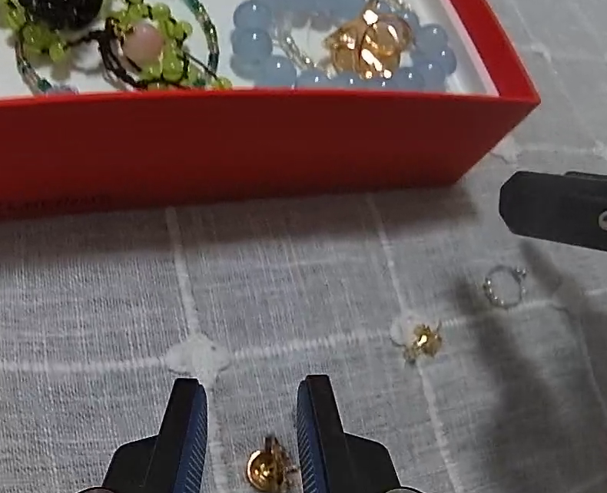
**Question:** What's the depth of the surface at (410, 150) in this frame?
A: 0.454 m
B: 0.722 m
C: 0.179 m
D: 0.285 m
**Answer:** C

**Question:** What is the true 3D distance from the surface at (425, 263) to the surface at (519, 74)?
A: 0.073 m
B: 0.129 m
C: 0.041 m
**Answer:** A

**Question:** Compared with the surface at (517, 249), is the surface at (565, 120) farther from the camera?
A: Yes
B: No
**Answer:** A

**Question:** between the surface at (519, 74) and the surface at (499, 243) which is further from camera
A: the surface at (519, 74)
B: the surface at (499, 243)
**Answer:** B

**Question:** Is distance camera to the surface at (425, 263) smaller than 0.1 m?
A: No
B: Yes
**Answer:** A

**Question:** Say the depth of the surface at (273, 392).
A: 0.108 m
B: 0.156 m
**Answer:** B

